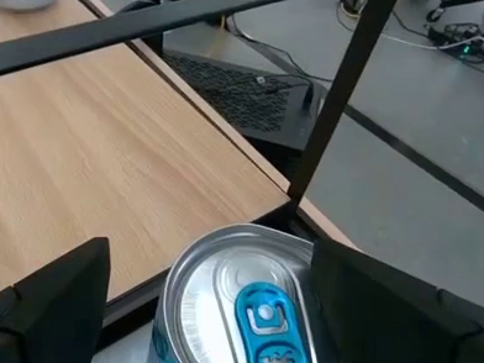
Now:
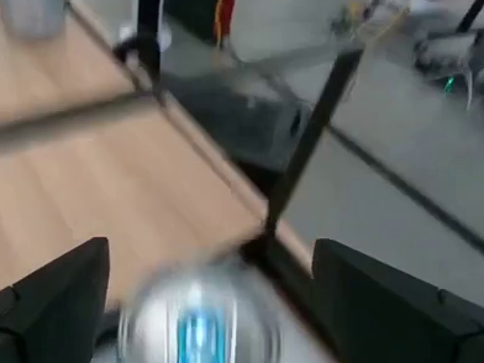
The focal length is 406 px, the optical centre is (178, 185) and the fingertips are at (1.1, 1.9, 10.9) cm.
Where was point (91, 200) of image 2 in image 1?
[97, 185]
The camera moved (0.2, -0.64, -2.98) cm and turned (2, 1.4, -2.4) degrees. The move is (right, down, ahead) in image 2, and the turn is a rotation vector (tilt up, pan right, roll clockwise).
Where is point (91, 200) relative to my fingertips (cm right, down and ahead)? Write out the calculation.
In image 1: (97, 185)
Lens distortion: small
Corrected for the turn = (97, 185) rotated by (-2, -1.4, 2.4) degrees = (86, 196)
Parallax in x = 86 - 91 = -5 px, too small to triangulate
Estimated depth: about 27.3 cm
Right of the camera = (x - centre x) * depth / focal length = (91 - 178) * 27.3 / 406 = -5.8 cm
Down from the camera = (y - centre y) * depth / focal length = (200 - 185) * 27.3 / 406 = 1.0 cm
Offset = (right, down, depth) - fingertips = (-5.8, 1.0, 27.3) - (1.1, 1.9, 10.9) = (-6.9, -0.9, 16.4) cm
Is that point where the fingertips would close? no
